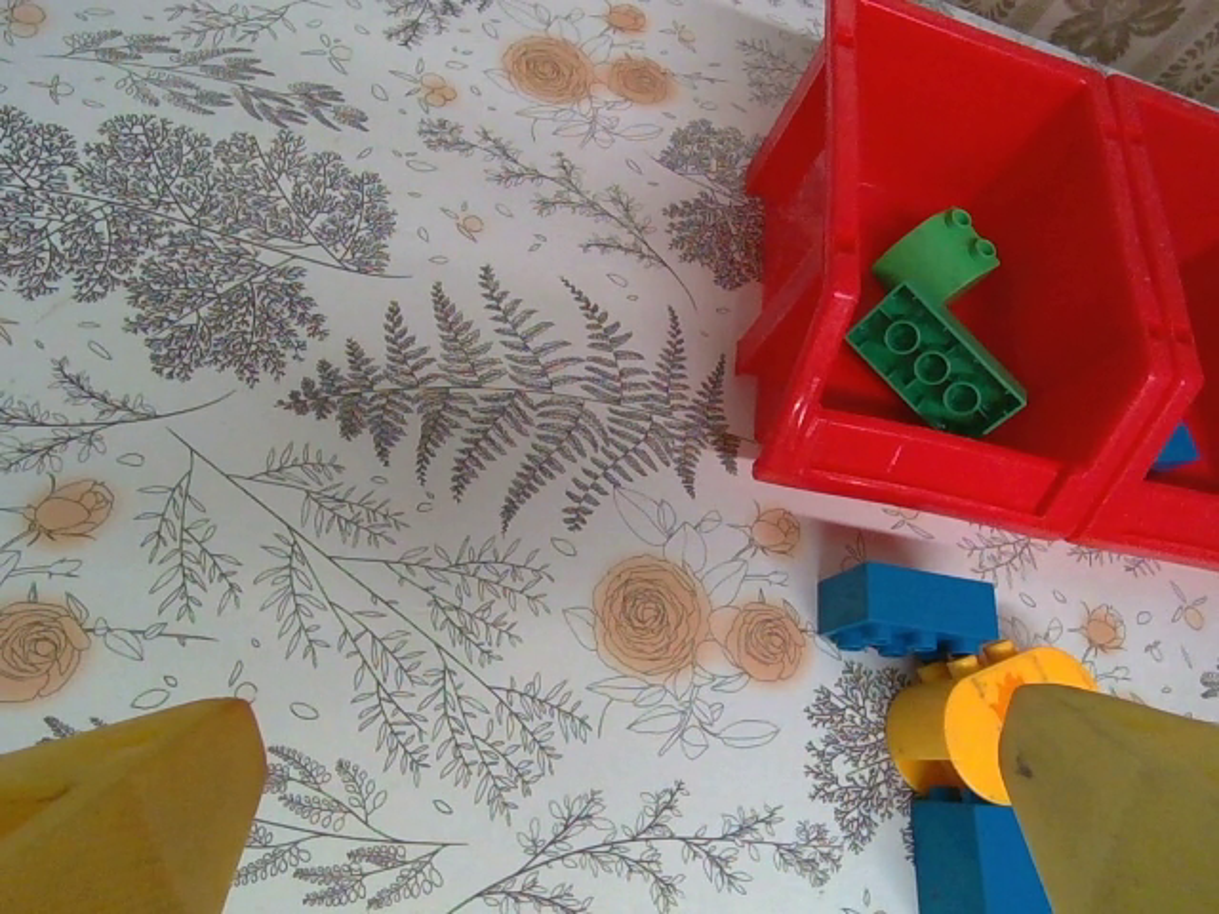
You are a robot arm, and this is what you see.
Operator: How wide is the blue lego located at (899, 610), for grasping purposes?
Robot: About 2.8 cm
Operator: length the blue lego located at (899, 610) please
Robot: About 5.6 cm
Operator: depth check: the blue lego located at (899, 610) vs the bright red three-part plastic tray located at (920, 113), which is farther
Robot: The bright red three-part plastic tray
